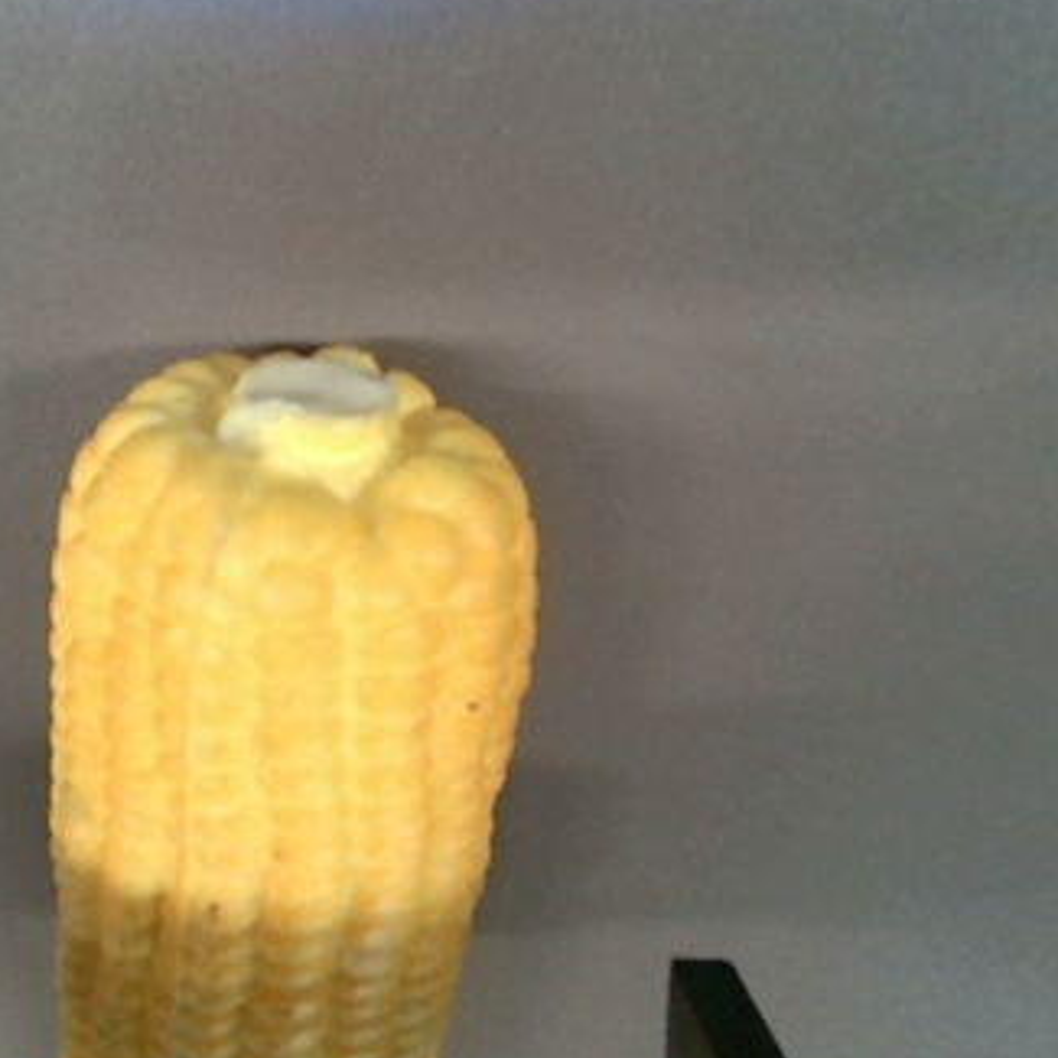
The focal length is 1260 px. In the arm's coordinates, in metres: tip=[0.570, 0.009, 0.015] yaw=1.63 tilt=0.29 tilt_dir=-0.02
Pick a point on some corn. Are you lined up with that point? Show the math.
Corn: pixel (294, 574)
Where the gripper would land: (309, 987)
Gap right in the image ≈ 0.003 m
Gap up in the image ≈ 0.072 m
Image right, in the arm's axes = (cos(yaw), sin(yaw)) = (cos(1.63), sin(1.63)) = (-0.059, 0.998)
Image up, in the arm's axes = (-sin(yaw), cos(yaw)) = (-0.998, -0.059)
Move = gap right × image right + gap up × image up = 0.003 × (-0.059, 0.998) + 0.072 × (-0.998, -0.059) = (-0.072, -0.001) m
Target = tip + move = (0.570, 0.009) + (-0.072, -0.001) = (0.498, 0.008) m
Length of the move = √((-0.072)² + (-0.001)²) = 0.072 m
Lined up (within 0.02 m)? 0.072 ≥ 0.02, so no
